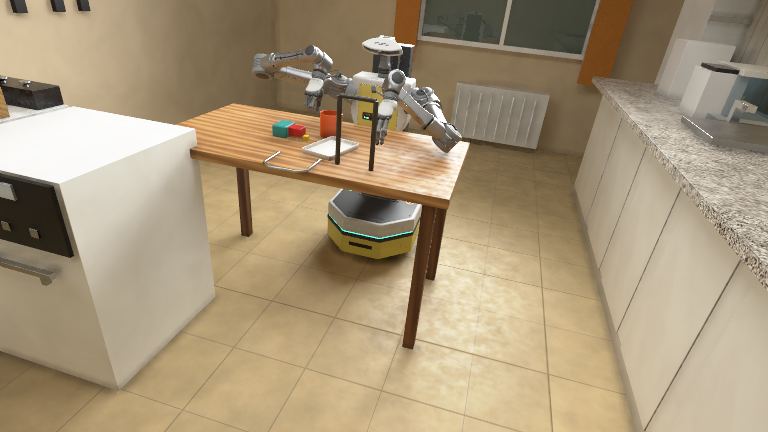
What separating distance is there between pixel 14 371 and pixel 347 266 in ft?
4.861

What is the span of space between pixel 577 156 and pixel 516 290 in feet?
9.065

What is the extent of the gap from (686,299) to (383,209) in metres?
1.532

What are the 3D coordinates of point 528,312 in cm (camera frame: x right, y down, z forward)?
(74.5, 49.8, 224.4)

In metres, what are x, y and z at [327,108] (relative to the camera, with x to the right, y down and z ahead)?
(-0.669, -1.273, 5.151)

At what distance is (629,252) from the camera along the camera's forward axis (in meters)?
2.098

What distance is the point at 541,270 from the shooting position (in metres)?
2.603

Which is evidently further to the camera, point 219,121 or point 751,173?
point 219,121

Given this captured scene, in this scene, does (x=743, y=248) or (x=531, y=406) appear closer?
(x=743, y=248)

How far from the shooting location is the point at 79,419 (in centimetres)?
151.6

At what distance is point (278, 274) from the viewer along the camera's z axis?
7.696ft

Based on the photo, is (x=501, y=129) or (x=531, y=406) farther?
(x=501, y=129)

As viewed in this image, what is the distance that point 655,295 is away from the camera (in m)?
1.724

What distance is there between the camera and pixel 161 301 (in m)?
1.761

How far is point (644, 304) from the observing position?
5.930 feet

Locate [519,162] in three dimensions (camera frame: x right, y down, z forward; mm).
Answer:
(1331, -526, 4275)

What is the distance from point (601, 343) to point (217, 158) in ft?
6.334

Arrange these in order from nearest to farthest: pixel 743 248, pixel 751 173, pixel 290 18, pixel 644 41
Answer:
pixel 743 248, pixel 751 173, pixel 644 41, pixel 290 18

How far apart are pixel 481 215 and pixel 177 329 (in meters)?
2.120

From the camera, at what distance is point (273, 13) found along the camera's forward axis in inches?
189.74

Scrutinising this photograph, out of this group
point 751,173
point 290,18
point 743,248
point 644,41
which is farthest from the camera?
point 290,18

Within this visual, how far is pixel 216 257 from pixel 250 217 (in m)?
0.320

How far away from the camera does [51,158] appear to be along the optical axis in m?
1.376
